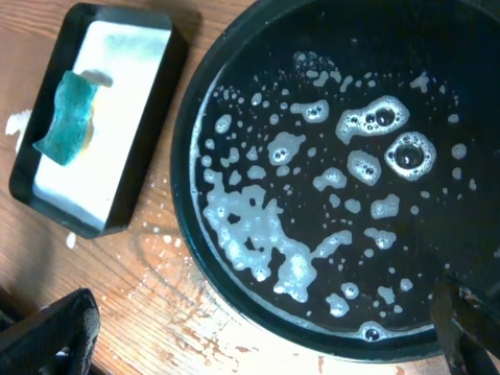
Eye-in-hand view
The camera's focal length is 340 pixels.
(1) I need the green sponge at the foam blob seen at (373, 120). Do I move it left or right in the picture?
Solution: right
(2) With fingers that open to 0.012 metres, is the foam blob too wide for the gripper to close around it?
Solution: yes
